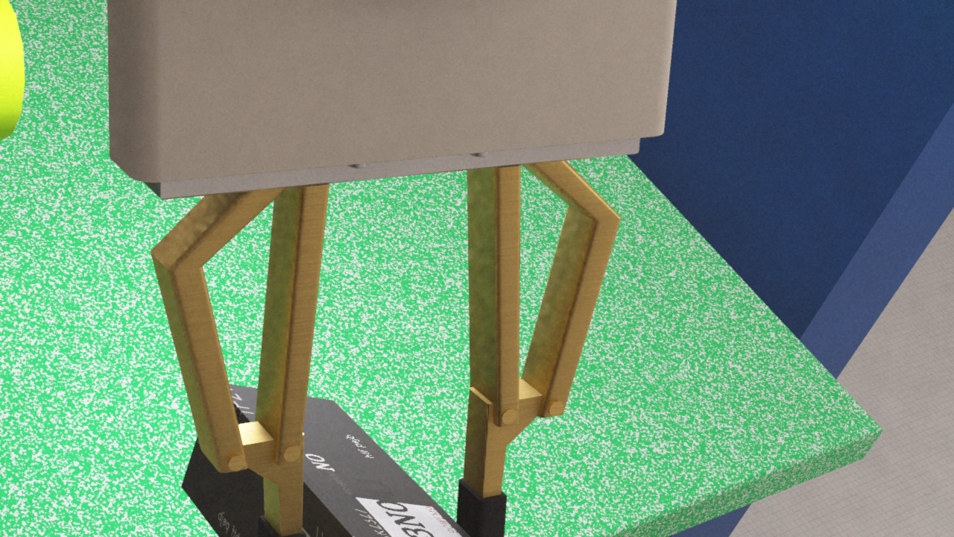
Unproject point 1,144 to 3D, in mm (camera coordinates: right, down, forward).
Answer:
(-266, -69, 997)

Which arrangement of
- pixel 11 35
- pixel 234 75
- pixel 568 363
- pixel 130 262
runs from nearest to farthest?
1. pixel 234 75
2. pixel 568 363
3. pixel 11 35
4. pixel 130 262

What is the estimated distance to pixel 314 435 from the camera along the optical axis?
21.51 inches

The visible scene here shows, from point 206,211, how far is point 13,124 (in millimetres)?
401

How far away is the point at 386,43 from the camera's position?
42.9 cm

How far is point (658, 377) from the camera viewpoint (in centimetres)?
104.8

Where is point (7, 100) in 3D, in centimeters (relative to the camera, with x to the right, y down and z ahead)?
(-20.9, -7.5, 79.5)

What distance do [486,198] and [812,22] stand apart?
0.988 metres

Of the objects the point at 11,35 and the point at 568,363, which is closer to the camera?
the point at 568,363

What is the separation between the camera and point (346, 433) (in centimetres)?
55.8

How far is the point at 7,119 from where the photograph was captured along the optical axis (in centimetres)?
80.2

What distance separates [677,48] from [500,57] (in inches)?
43.12

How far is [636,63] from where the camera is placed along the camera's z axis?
46.5 cm

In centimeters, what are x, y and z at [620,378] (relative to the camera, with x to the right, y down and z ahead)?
(8.3, 6.4, 103.5)

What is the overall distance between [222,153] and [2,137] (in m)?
0.430

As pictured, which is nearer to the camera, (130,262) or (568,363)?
(568,363)

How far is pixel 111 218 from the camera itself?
98.3 centimetres

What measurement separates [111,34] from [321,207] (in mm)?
66

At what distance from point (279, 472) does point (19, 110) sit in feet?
1.278

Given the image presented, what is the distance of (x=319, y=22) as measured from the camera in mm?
419

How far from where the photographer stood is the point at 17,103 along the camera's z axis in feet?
2.619

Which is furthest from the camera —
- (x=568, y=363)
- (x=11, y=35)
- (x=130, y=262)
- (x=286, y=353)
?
(x=130, y=262)
